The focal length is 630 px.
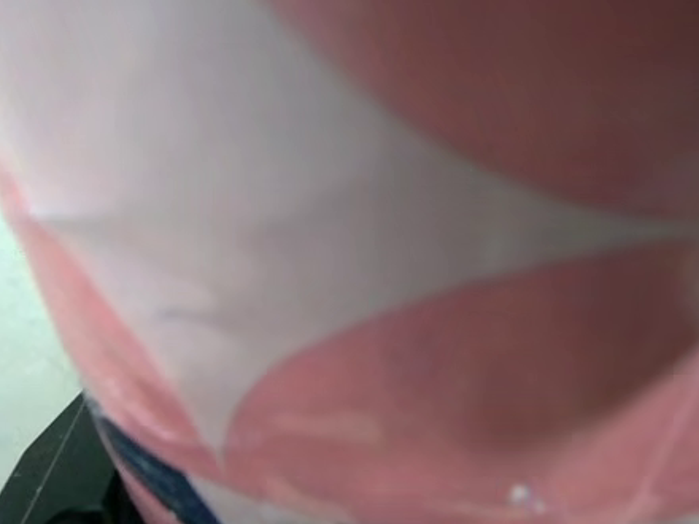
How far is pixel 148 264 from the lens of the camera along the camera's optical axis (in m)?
0.07

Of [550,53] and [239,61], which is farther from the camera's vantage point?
[239,61]

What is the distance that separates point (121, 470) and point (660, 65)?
0.235 ft

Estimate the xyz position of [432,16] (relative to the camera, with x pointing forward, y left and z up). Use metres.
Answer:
(0.079, -0.011, 0.031)

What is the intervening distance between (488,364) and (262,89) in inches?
2.83

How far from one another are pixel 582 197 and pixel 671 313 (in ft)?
0.09

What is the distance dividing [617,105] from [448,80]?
31mm

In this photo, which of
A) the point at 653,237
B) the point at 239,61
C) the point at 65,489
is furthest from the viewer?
the point at 239,61

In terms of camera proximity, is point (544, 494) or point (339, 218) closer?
point (544, 494)

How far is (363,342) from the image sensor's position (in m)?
0.06

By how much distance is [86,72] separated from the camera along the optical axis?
0.369ft

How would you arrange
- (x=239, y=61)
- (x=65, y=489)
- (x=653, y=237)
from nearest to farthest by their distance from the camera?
1. (x=65, y=489)
2. (x=653, y=237)
3. (x=239, y=61)

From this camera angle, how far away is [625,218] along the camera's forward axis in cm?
8.6

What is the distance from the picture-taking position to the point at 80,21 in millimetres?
111

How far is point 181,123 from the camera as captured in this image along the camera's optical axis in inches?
4.19

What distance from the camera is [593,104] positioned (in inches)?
2.86

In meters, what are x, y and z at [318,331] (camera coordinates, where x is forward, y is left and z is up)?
(0.069, 0.003, -0.008)

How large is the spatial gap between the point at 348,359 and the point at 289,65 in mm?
59

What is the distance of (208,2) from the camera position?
10.3 cm

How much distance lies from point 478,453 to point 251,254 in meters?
0.03

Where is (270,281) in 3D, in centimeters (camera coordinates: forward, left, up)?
(6.9, 0.9, -0.2)

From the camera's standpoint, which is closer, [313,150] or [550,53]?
[550,53]

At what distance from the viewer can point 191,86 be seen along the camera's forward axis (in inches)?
4.18
